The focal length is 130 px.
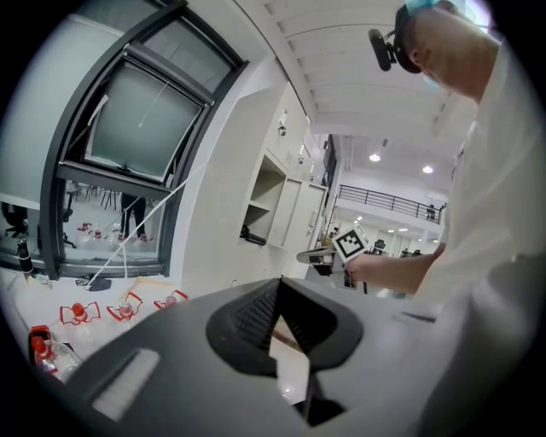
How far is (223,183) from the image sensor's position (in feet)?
1.954

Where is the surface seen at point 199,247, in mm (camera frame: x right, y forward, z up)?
(-406, 631, -160)

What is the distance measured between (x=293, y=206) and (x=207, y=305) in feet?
2.310

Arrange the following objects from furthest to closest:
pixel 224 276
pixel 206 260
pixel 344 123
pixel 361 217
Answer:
1. pixel 361 217
2. pixel 344 123
3. pixel 206 260
4. pixel 224 276

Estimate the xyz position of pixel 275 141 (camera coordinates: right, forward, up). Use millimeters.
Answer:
(9, 573, 373)

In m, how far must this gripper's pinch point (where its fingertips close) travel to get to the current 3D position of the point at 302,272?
1.600

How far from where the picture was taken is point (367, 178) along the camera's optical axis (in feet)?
17.248

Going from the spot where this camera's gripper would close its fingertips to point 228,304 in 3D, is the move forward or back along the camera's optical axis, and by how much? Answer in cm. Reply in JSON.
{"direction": "back", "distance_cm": 4.5}

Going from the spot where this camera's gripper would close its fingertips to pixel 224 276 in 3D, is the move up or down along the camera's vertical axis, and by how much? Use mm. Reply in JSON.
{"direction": "down", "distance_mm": 206}

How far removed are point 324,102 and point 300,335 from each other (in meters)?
2.485

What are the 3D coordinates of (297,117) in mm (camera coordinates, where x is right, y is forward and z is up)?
(142, 666, 616)

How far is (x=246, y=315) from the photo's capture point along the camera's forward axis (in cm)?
6.5

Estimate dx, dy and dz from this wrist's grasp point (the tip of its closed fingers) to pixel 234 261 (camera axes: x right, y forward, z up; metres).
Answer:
(-0.185, 0.430, -0.142)

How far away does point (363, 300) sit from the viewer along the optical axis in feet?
0.200

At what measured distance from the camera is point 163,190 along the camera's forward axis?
740 mm

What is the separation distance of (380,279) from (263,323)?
1.060 ft

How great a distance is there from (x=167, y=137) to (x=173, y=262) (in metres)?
1.017

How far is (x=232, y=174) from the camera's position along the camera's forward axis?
1.874 ft

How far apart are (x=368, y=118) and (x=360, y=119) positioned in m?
0.118

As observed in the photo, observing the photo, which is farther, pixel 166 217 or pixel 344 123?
pixel 344 123

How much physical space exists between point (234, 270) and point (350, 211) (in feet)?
21.072

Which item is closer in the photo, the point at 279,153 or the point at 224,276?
the point at 224,276

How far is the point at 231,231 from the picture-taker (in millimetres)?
519

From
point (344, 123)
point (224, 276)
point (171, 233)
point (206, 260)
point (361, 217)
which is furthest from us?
point (361, 217)

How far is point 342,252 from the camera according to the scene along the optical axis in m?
0.275

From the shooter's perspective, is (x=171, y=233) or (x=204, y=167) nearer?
(x=204, y=167)

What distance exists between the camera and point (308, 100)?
4.677 feet
